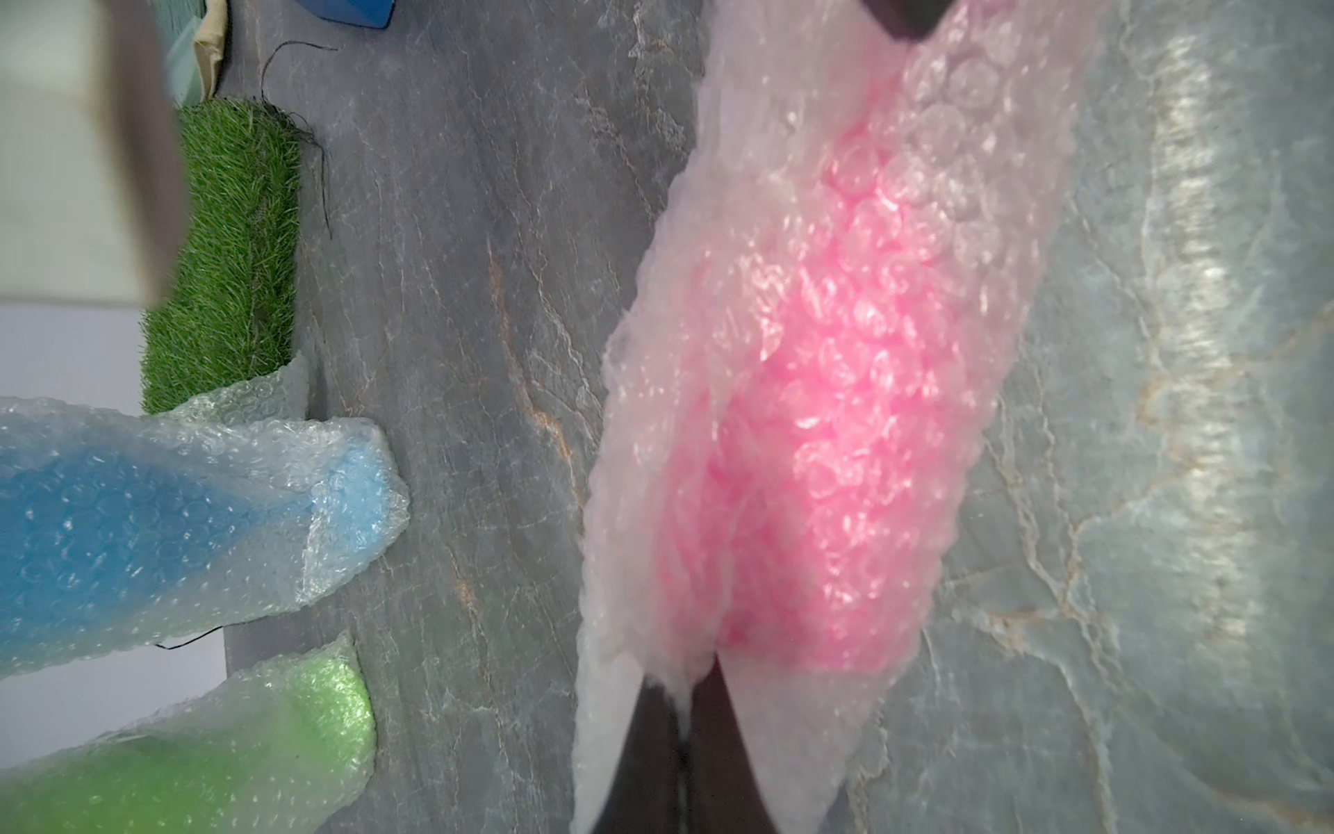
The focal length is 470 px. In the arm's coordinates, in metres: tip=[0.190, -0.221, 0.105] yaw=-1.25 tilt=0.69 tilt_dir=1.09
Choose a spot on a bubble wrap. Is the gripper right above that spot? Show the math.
Bubble wrap: at (252, 759)
Spot straight below the gripper: (798, 555)
Offset right in the image: about -0.285 m
Offset up in the image: about -0.128 m
Image right, in the arm's axes = (cos(yaw), sin(yaw)) = (cos(-1.25), sin(-1.25)) = (0.315, -0.949)
Image up, in the arm's axes = (-sin(yaw), cos(yaw)) = (0.949, 0.315)
Move = offset right * image right + offset up * image up = -0.285 * (0.315, -0.949) + (-0.128) * (0.949, 0.315) = (-0.211, 0.230) m
Target = tip + move = (0.190, -0.221) + (-0.211, 0.230) = (-0.021, 0.009) m
Distance to move = sqrt((-0.211)^2 + 0.230^2) = 0.312 m
Lined up (within 0.02 m)? 0.312 >= 0.02, so no
